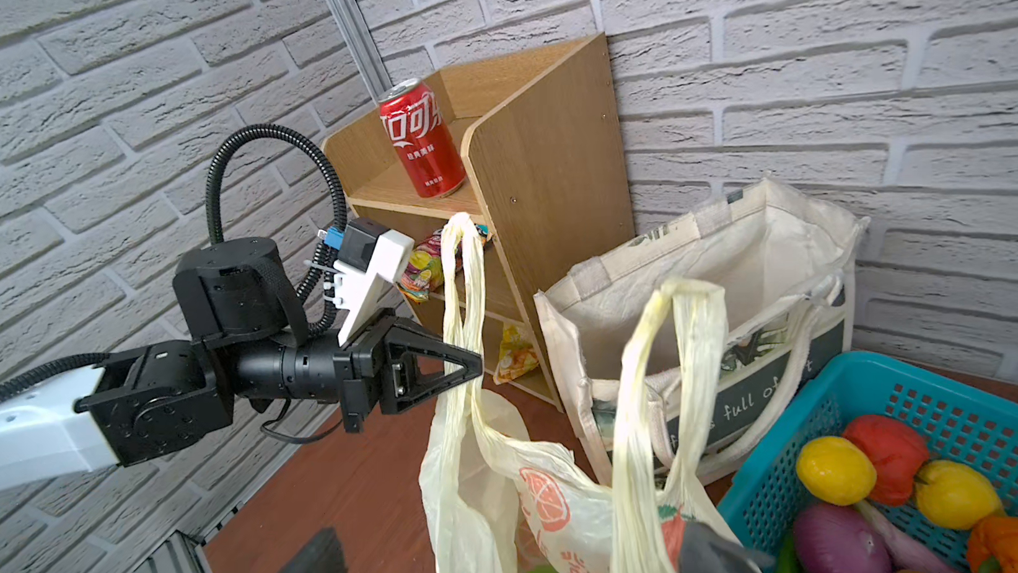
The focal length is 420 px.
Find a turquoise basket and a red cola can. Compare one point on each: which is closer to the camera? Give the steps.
Turquoise basket: pixel (1004, 433), depth ≈ 36.3 cm
Red cola can: pixel (417, 130), depth ≈ 45.3 cm
Depths: 36.3 < 45.3
Closer: turquoise basket
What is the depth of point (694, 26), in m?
0.459
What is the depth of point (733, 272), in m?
0.500
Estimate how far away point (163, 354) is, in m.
0.313
